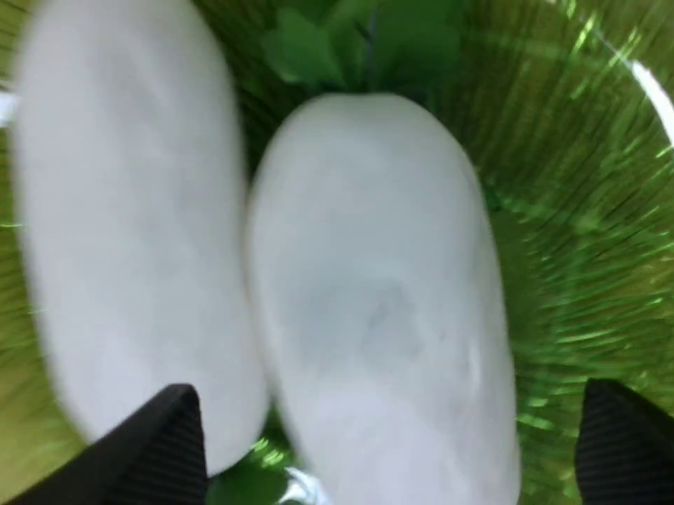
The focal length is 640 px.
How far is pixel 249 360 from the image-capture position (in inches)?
5.69

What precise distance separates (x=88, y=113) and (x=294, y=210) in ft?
0.160

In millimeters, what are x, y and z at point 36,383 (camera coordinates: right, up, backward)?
(-91, -40, -195)

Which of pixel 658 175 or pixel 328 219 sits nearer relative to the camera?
pixel 328 219

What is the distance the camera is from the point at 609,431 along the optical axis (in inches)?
4.60

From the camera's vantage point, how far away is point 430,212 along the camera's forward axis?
0.399 ft

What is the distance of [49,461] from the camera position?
0.655ft

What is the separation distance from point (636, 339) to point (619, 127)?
0.058 m

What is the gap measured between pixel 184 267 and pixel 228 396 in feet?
0.103

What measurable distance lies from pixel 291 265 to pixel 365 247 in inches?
0.61

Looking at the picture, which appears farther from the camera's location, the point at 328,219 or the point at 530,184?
the point at 530,184

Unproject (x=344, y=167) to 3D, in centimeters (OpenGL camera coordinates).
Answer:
(0.1, 1.6, -12.2)

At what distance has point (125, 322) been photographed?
5.63 inches

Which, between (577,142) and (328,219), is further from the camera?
(577,142)

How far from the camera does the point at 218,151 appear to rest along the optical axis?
0.139 metres

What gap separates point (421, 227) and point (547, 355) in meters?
0.075

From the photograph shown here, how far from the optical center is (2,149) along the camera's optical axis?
171mm

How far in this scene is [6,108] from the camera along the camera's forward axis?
0.167 m

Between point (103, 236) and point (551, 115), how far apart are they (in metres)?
0.108

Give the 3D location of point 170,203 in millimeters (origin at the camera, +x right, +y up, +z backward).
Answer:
(-35, 10, -135)

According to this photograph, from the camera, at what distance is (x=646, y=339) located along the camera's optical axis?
170 millimetres
